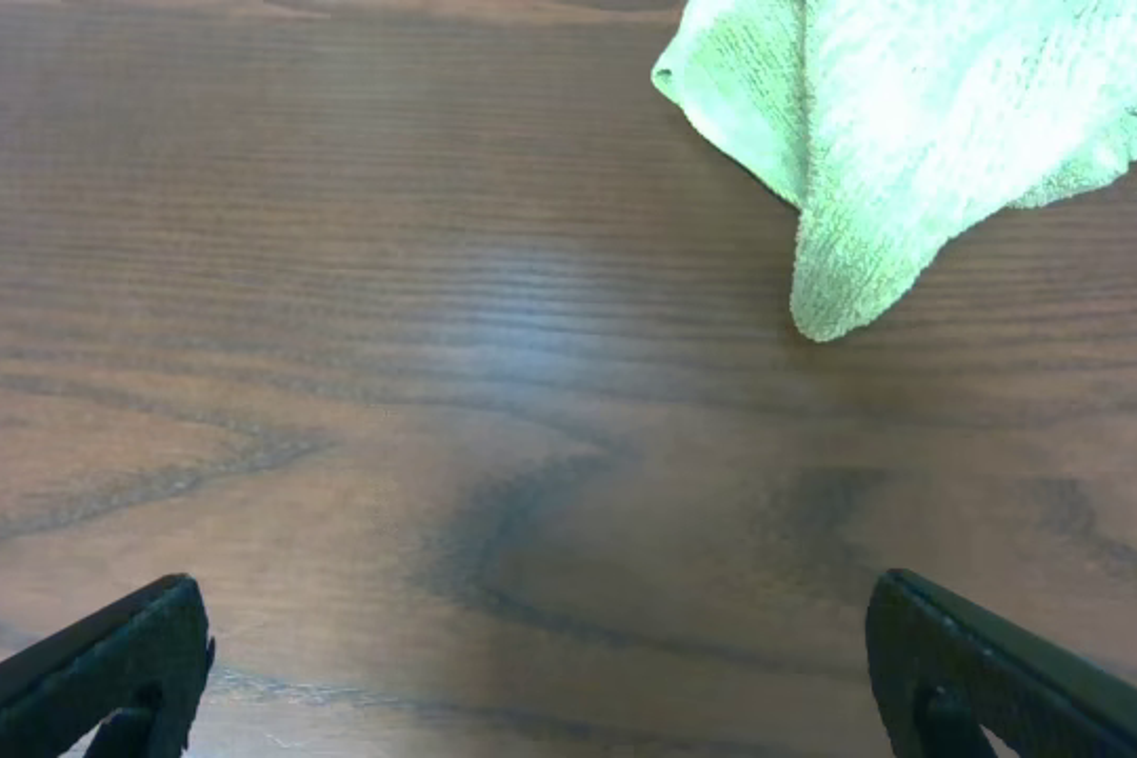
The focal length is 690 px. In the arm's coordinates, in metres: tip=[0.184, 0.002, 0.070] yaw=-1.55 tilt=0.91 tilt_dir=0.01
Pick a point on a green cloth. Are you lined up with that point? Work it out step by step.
Green cloth: pixel (919, 114)
Going straight down, the gripper lands at: (519, 672)
Offset right in the image: about 0.105 m
Offset up in the image: about 0.135 m
Image right, in the arm's axes = (cos(yaw), sin(yaw)) = (cos(-1.55), sin(-1.55)) = (0.021, -1.000)
Image up, in the arm's axes = (-sin(yaw), cos(yaw)) = (1.000, 0.021)
Move = offset right * image right + offset up * image up = 0.105 * (0.021, -1.000) + 0.135 * (1.000, 0.021) = (0.137, -0.102) m
Target = tip + move = (0.184, 0.002) + (0.137, -0.102) = (0.321, -0.100) m
Distance to move = sqrt(0.137^2 + (-0.102)^2) = 0.171 m
Lined up (within 0.02 m)? 0.171 >= 0.02, so no
